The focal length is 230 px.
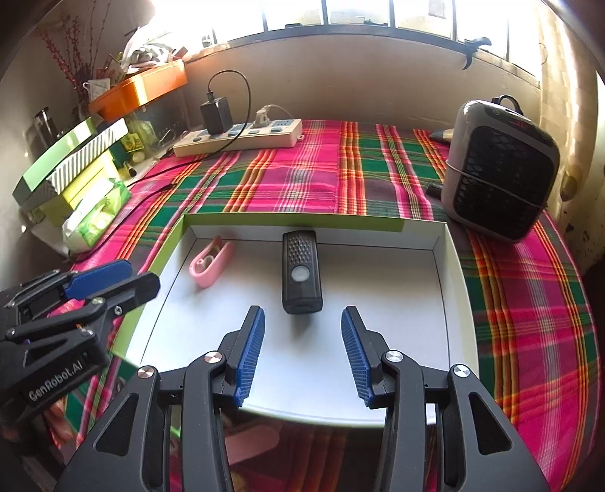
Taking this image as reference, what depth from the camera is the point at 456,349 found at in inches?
4.72

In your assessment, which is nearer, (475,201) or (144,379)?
(144,379)

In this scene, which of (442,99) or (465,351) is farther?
(442,99)

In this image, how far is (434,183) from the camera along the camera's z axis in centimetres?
24.7

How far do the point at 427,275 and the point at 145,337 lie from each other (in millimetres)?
239

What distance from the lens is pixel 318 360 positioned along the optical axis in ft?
0.466

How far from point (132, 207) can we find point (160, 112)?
29.9cm

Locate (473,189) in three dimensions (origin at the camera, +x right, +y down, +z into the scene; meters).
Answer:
(0.159, -0.059, 0.165)

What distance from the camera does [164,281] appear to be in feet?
0.590

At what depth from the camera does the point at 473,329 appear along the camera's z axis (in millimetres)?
104

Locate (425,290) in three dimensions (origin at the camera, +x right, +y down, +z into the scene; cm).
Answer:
(9.8, 2.9, 16.3)

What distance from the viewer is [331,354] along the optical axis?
144 millimetres

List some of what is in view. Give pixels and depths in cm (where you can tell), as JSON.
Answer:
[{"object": "pink clip", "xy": [211, 260], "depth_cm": 19.4}, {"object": "grey heater", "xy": [498, 166]}]

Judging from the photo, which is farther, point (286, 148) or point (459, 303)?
point (286, 148)

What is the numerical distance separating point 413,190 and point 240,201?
205 millimetres

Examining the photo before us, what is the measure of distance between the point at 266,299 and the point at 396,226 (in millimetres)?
117

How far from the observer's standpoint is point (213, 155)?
36.5 centimetres

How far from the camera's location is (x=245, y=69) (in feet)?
1.339
